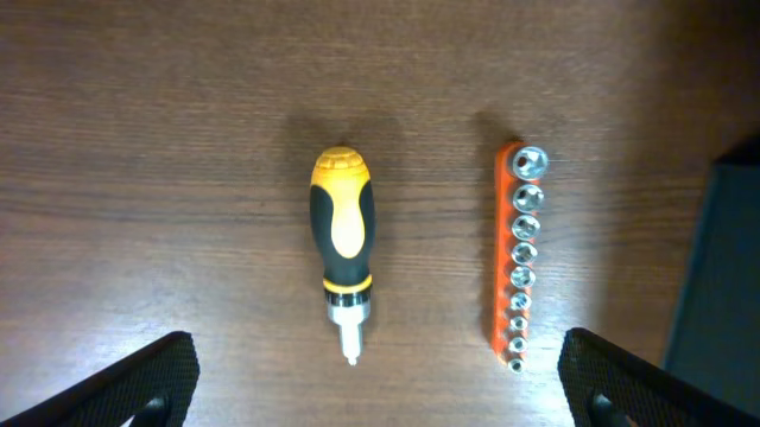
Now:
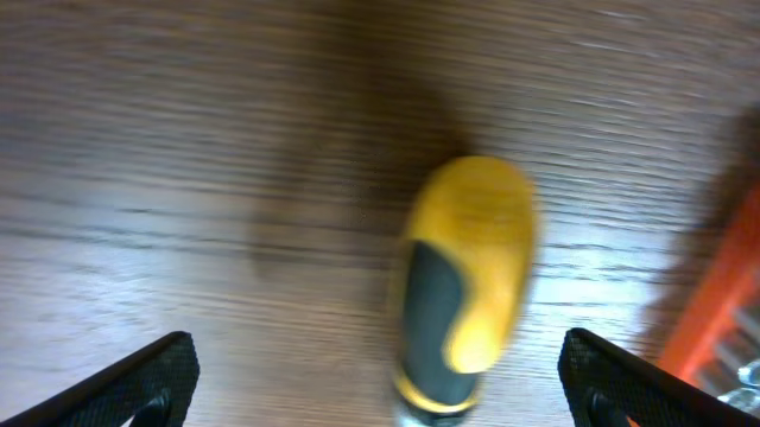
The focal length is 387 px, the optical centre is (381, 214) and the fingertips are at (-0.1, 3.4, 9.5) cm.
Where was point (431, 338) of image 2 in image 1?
[327, 238]
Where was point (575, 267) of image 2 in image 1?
[420, 213]
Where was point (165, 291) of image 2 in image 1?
[189, 249]
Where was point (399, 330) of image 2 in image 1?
[314, 241]
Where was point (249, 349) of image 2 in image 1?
[242, 287]
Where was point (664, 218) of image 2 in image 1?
[458, 178]
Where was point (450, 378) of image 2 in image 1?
[345, 265]
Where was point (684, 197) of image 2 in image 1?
[463, 164]
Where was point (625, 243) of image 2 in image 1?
[443, 195]
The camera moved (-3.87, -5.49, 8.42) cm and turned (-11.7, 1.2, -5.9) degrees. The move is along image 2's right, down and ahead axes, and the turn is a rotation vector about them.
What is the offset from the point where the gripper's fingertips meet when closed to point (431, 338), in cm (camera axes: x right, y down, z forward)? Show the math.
In image 1: (327, 238)
Lens distortion: small
With the camera's turn undone = (327, 238) rotated by (11.7, -1.2, 5.9) degrees = (320, 152)
Shift in y = 152 - 338 = -186 px
Pixels from centre = 152 - 214 = -62 px
Depth = (focal length · move down - pixels from centre · move ahead) / shift = (387 · (-5.49) - (-62) · 8.42) / (-186) = (-2124.63 - (-522.04)) / (-186) = -1602.59 / (-186) = 8.6 cm
Right of the camera = (x - centre x) · depth / focal length = (431 - 381) · 8.6 / 387 = 1.1 cm
Down from the camera = (y - centre y) · depth / focal length = (338 - 214) · 8.6 / 387 = 2.8 cm
Offset = (right, down, depth) - fingertips = (1.1, 2.8, 8.6) - (-0.1, 3.4, 9.5) = (1.2, -0.6, -0.9) cm
Between the fingers? yes
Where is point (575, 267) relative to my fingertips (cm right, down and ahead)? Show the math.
In image 1: (420, 213)
Lens distortion: small
With the camera's turn undone = (420, 213) rotated by (11.7, -1.2, 5.9) degrees = (417, 137)
Shift in x = 417 - 575 = -158 px
Pixels from centre = 417 - 381 = 36 px
Depth = (focal length · move right - pixels from centre · move ahead) / shift = (387 · (-3.87) - 36 · 8.42) / (-158) = (-1497.69 - 303.12) / (-158) = -1800.81 / (-158) = 11.4 cm
Right of the camera = (x - centre x) · depth / focal length = (575 - 381) · 11.4 / 387 = 5.7 cm
Down from the camera = (y - centre y) · depth / focal length = (267 - 214) · 11.4 / 387 = 1.6 cm
Offset = (right, down, depth) - fingertips = (5.7, 1.6, 11.4) - (-0.1, 3.4, 9.5) = (5.8, -1.8, 1.9) cm
Between the fingers? no
